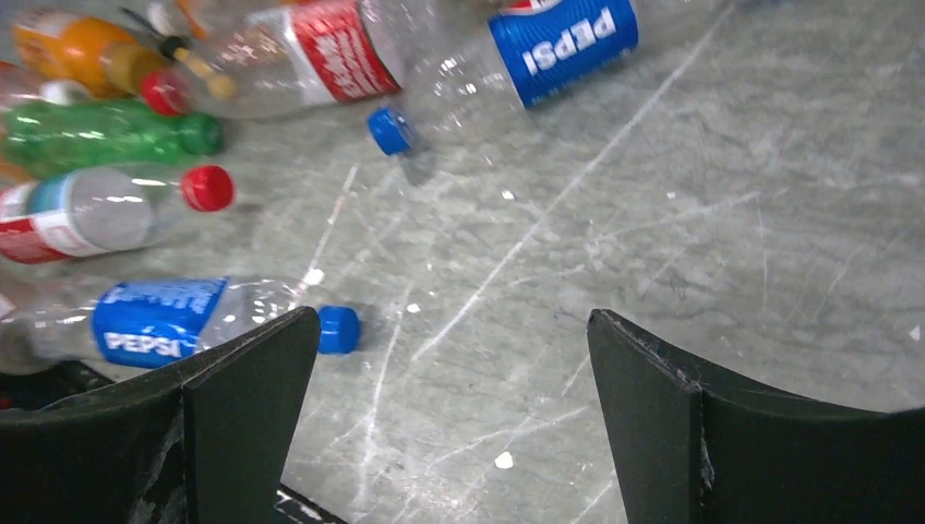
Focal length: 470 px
**From the camera's view, the green bottle at column 62, row 139 is on which side of the red cap at column 206, row 185: left or right?**
Left

**Relative to the red cap at column 206, row 185, is a rightward gripper move in the camera view a move toward or away from it?**
Away from

**Which half, bottom or top, does the green bottle at column 62, row 139 occupy after the frame is given a three-quarter turn clockwise?**
Bottom

**If someone viewed this photo upside down, would the red cap at column 206, row 185 look lower than the orange-labelled bottle at column 79, row 48 to them?**
No

**Suppose I mirror this picture across its vertical axis. Would the orange-labelled bottle at column 79, row 48 then appear on the left or right?**
Right

